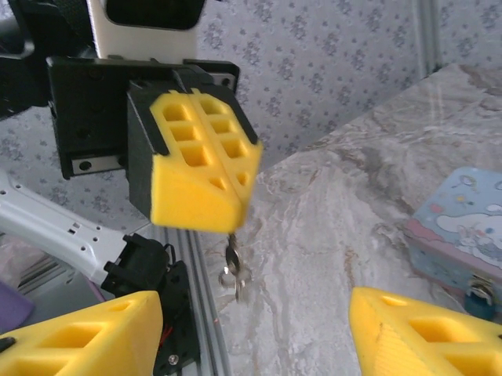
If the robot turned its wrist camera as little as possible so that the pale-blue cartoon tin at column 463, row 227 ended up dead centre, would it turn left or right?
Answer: Right.
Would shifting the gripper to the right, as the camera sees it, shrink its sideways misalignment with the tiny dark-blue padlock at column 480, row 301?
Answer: Yes.
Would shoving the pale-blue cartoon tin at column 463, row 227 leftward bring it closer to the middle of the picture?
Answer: Yes.
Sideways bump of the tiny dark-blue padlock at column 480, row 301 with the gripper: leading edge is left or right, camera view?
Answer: Right.
